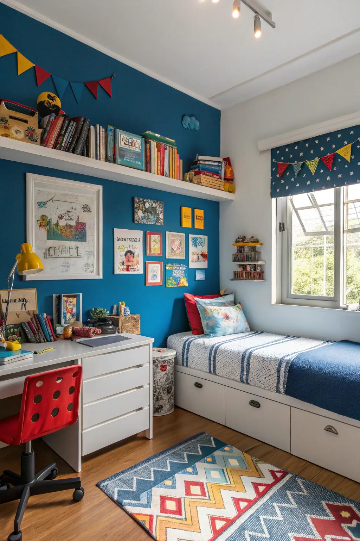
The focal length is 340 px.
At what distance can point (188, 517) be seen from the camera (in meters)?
1.72

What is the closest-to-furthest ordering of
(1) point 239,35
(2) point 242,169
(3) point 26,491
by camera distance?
(3) point 26,491, (1) point 239,35, (2) point 242,169

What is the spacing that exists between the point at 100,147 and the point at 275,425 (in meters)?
2.37

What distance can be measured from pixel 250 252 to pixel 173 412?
170cm

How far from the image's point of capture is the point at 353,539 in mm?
1596

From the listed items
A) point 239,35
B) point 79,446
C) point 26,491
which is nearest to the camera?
point 26,491

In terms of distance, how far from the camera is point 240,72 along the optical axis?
310 centimetres

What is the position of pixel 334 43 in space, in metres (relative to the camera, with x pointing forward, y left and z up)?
(2.65, -1.19, 1.74)

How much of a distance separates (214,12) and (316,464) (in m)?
3.06

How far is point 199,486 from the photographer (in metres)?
1.96

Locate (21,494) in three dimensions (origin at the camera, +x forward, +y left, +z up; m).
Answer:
(1.77, 0.82, -1.15)

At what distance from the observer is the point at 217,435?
257 cm

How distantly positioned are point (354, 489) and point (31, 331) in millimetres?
2185

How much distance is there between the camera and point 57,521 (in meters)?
1.70

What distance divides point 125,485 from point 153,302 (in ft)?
5.12

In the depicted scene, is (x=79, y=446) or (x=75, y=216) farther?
(x=75, y=216)

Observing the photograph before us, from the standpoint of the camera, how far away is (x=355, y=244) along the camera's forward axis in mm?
2924

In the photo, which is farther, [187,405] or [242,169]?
[242,169]

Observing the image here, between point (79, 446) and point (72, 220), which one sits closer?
point (79, 446)

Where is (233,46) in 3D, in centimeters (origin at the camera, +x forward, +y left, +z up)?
(273, -43, 177)

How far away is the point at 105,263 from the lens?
9.37 feet

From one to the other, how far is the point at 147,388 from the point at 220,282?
172cm

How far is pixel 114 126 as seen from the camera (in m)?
2.92
